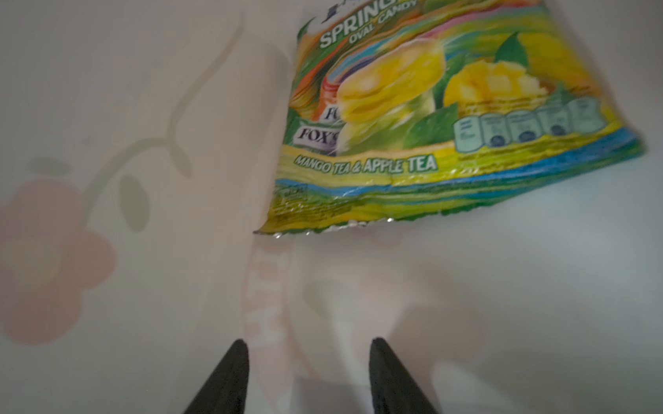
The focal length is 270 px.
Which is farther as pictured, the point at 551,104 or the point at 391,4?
the point at 391,4

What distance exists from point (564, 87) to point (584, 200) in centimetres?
3.8

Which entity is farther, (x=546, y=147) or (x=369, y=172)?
(x=369, y=172)

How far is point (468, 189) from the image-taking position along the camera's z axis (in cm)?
9.9

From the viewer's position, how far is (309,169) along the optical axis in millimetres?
131

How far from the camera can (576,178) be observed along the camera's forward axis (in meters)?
0.105

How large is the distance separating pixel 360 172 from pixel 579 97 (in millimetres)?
76

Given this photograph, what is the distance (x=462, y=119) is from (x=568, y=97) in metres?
0.032

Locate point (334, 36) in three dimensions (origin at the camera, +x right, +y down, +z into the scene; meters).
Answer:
(0.001, -0.094, 0.154)

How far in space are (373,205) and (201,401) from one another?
0.271 ft

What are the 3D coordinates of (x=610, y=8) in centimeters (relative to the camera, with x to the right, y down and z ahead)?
(11.9, -8.0, 12.4)

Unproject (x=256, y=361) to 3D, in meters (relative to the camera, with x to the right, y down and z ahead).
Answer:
(-0.039, 0.075, 0.135)

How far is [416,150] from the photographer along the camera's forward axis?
4.30 inches

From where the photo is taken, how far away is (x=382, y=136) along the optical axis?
119 millimetres

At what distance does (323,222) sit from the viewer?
0.387 feet

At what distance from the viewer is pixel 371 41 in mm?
138

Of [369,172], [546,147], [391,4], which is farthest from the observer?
[391,4]

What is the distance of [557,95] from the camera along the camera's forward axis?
9.7cm

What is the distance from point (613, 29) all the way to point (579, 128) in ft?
0.229

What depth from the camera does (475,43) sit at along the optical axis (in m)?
0.112

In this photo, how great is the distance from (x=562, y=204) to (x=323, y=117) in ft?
0.341

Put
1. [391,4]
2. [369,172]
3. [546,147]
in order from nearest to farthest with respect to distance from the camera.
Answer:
1. [546,147]
2. [369,172]
3. [391,4]

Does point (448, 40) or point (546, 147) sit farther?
point (448, 40)
